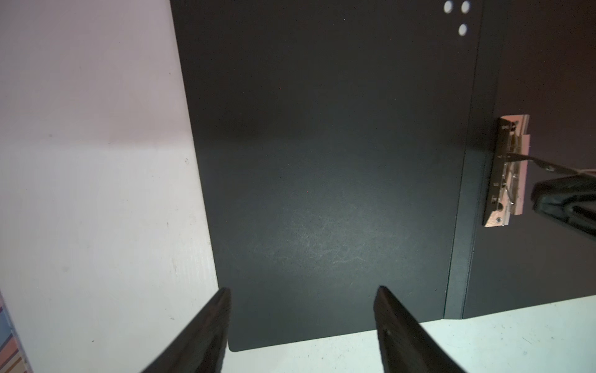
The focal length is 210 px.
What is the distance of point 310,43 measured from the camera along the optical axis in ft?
0.510

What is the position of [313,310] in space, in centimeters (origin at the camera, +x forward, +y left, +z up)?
(20.9, -1.5, -11.9)

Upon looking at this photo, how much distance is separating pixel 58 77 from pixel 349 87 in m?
0.207

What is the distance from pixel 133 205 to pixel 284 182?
0.399 ft

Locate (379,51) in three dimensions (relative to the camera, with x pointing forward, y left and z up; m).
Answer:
(0.162, -0.063, 0.096)

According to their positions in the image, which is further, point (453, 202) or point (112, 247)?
point (453, 202)

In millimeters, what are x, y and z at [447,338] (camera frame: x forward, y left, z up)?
(242, -173, -169)

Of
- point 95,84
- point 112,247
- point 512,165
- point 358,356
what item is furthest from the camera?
point 358,356

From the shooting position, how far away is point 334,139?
0.569ft

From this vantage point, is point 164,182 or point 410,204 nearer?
point 164,182

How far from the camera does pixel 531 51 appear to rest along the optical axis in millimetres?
177

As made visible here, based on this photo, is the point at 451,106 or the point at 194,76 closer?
the point at 194,76

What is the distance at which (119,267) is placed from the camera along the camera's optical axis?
0.578 feet

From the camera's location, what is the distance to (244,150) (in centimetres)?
16.7

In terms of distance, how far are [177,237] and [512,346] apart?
0.403m

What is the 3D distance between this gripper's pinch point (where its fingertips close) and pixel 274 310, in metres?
0.129

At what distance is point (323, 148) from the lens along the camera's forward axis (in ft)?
0.571

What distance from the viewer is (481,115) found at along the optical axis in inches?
7.24

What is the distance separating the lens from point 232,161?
168 mm

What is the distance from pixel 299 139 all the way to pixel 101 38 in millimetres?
149

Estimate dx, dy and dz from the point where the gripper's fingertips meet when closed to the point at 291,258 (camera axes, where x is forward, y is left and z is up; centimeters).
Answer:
(9.9, 0.7, -1.4)

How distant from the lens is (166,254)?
17.9 centimetres

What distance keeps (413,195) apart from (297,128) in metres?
0.122

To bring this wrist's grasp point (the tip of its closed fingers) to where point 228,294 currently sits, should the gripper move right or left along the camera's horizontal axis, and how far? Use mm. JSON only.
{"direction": "left", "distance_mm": 30}

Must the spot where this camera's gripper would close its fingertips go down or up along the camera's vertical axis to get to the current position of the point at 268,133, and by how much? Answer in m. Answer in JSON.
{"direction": "up", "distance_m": 0.088}

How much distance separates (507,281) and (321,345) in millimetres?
216

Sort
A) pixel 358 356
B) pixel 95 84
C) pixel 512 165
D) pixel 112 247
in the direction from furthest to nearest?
pixel 358 356 → pixel 512 165 → pixel 112 247 → pixel 95 84
